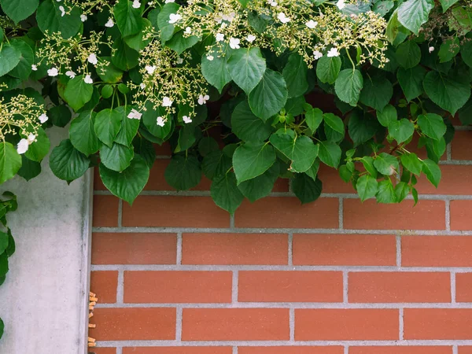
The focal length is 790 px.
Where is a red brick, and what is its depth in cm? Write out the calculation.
Position in the image: (177, 286)
Edge pixels: (124, 287), (230, 286)
Apparent span = sqrt((230 - 124)^2 + (287 - 286)^2) = 106 px
Physical span ≈ 22.5 cm
Distance from the camera = focal length * physical span / apparent span = 790 * 22.5 / 106 = 167.7 cm
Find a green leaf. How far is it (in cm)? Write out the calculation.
Position in the image: (268, 95)
Edge pixels: (259, 117), (278, 72)
Apparent span = sqrt((278 - 259)^2 + (117 - 72)^2) = 49 px
Physical span ≈ 8.2 cm
Distance from the camera = focal length * physical span / apparent span = 790 * 8.2 / 49 = 132.2 cm
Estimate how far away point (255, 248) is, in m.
1.689
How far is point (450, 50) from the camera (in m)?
1.420
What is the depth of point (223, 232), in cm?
168.5
